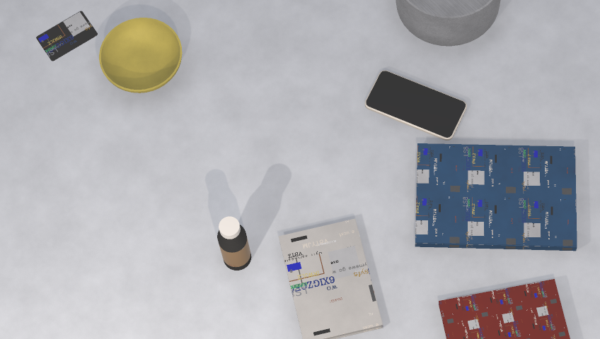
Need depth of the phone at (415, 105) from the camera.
Approximately 2.55 m.
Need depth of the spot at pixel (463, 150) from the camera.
Approximately 2.50 m.
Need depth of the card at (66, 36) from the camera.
Approximately 2.64 m.
